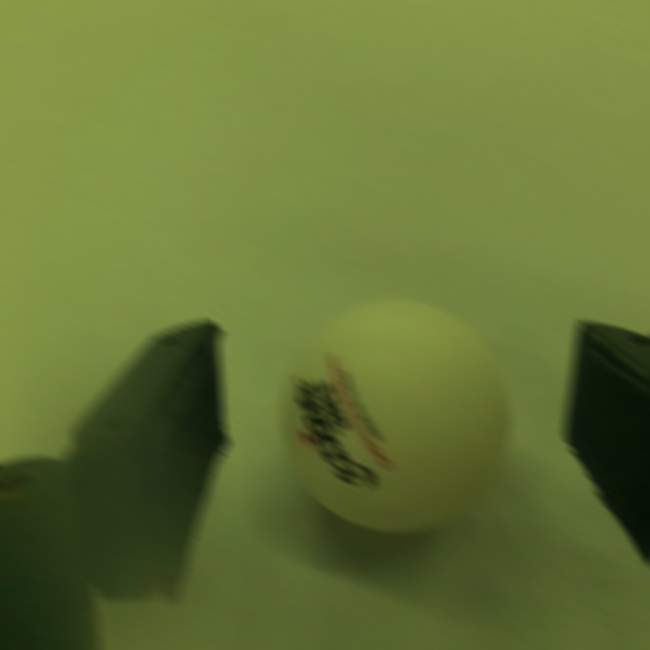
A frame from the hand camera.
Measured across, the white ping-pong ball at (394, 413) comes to 3.8 cm.
